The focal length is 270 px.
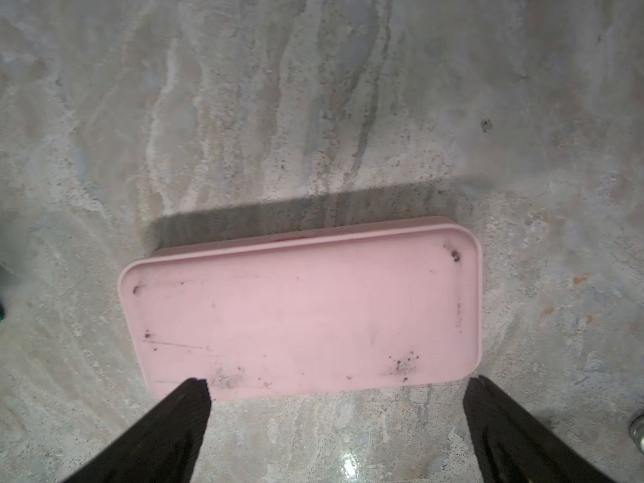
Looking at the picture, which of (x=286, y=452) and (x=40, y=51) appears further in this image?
(x=286, y=452)

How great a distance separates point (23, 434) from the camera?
219 millimetres

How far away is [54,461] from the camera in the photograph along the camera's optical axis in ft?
0.738

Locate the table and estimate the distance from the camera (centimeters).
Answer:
(315, 105), 15.1 centimeters

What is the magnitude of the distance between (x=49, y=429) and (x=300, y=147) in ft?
0.926

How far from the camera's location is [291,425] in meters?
0.203

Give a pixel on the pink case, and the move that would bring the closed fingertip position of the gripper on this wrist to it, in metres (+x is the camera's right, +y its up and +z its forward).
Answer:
(302, 309), offset (-0.013, 0.016, 0.052)

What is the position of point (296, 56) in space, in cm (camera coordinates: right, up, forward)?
(-1.4, 9.3, 14.6)

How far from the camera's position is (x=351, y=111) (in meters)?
0.151

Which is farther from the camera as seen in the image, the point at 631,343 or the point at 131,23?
the point at 631,343

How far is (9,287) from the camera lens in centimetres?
18.9

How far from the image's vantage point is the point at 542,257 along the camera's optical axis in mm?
162

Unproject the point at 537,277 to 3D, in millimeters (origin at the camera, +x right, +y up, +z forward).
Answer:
(133, -21, 165)

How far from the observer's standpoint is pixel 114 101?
0.513ft

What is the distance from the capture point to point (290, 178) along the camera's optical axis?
0.161m

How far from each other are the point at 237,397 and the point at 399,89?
0.189 metres

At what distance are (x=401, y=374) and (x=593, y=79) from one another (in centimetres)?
18.1

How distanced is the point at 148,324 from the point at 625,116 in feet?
0.930

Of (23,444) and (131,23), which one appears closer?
(131,23)
